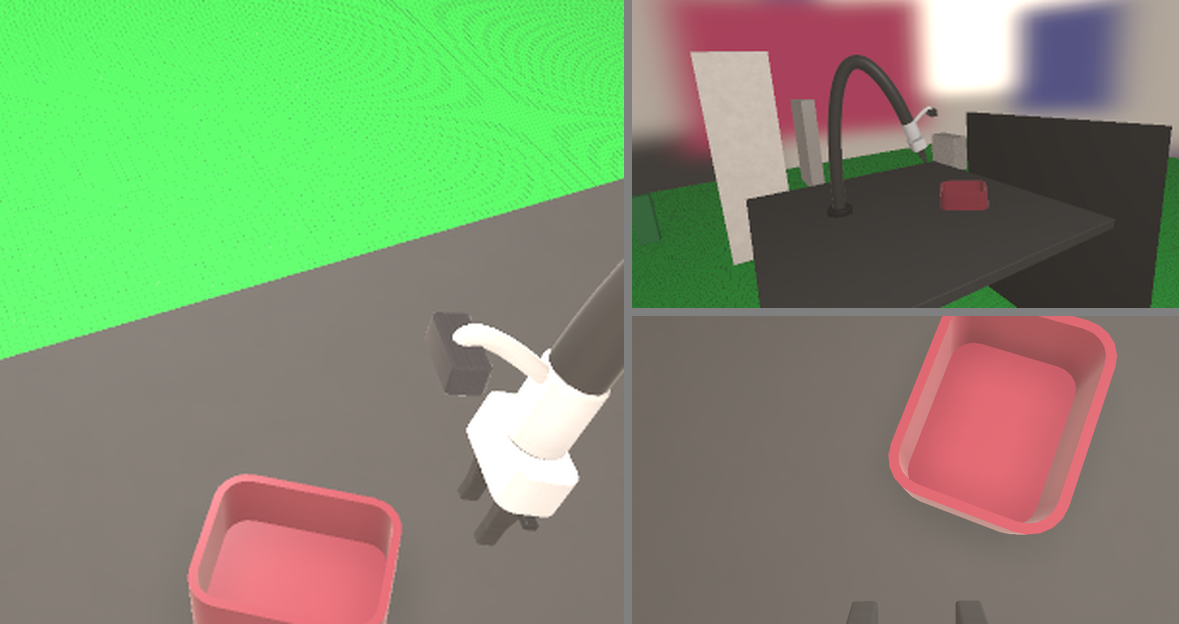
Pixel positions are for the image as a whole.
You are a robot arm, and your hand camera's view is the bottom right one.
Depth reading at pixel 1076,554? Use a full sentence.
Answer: Pixel 1076,554 sits 295 millimeters from the camera.
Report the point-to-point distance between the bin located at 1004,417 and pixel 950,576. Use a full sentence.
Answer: Measured in 3D, the distance from the bin located at 1004,417 to pixel 950,576 is 144 millimeters.
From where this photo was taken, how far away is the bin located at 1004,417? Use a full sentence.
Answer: The camera is separated from the bin located at 1004,417 by 318 millimeters.
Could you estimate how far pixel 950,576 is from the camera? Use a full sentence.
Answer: The distance from the camera to pixel 950,576 comes out to 303 millimeters.
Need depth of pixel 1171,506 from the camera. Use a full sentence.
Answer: In this image, the depth of pixel 1171,506 is roughly 293 millimeters.
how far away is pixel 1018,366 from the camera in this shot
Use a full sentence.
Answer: The z-distance from the camera to pixel 1018,366 is 324 millimeters.
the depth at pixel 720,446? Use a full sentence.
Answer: Pixel 720,446 sits 348 millimeters from the camera.
